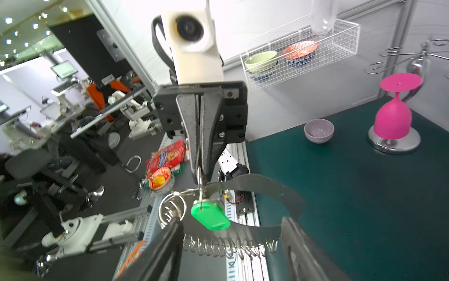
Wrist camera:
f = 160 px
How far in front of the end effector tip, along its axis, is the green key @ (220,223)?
0.9 inches in the pointing direction.
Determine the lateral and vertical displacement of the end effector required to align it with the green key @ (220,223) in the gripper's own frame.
It's 0.4 inches to the left and 1.2 inches down.
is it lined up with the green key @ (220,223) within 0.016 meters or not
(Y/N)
N.
